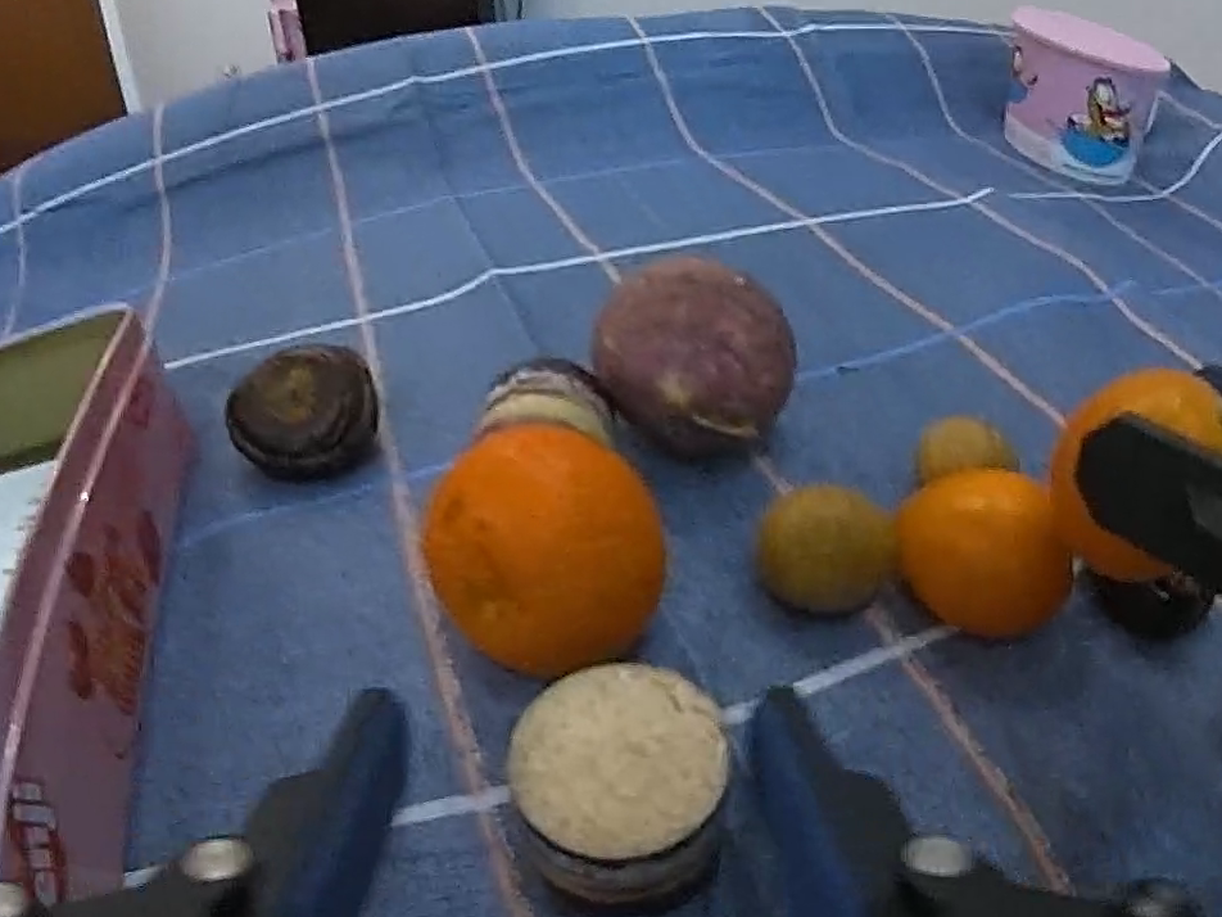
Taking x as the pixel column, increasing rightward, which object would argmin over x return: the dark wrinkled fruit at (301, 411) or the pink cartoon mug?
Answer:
the dark wrinkled fruit
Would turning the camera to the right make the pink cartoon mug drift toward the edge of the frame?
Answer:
no
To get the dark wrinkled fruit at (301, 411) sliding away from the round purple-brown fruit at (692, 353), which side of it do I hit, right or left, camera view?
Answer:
right
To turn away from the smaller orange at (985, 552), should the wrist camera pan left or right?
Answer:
left
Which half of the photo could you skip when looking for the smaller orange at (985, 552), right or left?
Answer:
left
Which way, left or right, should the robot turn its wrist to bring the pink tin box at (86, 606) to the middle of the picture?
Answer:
left
